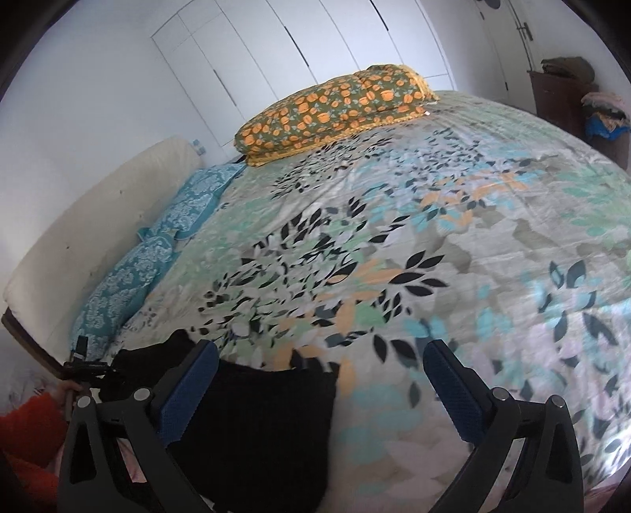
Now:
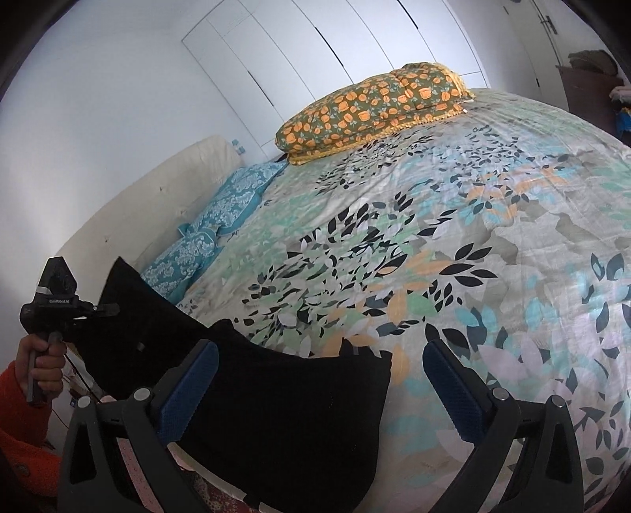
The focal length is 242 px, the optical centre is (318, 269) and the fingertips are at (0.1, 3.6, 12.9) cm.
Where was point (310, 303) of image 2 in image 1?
[262, 312]
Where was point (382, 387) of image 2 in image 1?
[331, 398]
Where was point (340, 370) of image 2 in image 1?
[294, 380]
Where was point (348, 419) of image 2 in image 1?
[299, 430]
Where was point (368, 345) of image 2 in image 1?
[317, 356]
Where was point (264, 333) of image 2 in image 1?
[219, 343]
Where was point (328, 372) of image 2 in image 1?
[283, 382]
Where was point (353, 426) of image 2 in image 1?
[304, 437]
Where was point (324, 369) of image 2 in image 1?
[279, 379]
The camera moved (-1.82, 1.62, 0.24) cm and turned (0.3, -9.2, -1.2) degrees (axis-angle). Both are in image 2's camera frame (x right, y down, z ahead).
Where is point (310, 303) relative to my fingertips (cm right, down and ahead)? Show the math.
In image 1: (262, 312)
Lens distortion: small
With the camera's turn undone = (262, 312) rotated by (-0.3, 9.2, 1.2) degrees = (301, 312)
Parallax in x = 301 - 310 = -9 px, too small to triangulate
Estimated depth ≈ 37.2 cm
Right of the camera = (x - centre x) · depth / focal length = (310 - 318) · 37.2 / 242 = -1.2 cm
Down from the camera = (y - centre y) · depth / focal length = (303 - 269) · 37.2 / 242 = 5.2 cm
From the fingertips = (right, down, depth) - fingertips = (-1.2, 5.2, 37.2) - (0.1, 3.6, 12.9) = (-1.3, 1.6, 24.3) cm
Would closing now pinch that exact spot? no
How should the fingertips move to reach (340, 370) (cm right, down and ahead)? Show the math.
In image 1: (294, 380)
Lens distortion: too large to triangulate
Estimated depth ≈ 23.8 cm
Right of the camera ≈ 2.4 cm
Down from the camera ≈ 10.6 cm
From the fingertips = (right, down, depth) - fingertips = (2.4, 10.6, 23.8) - (0.1, 3.6, 12.9) = (2.3, 7.0, 10.9) cm
Would closing now pinch that exact spot? no
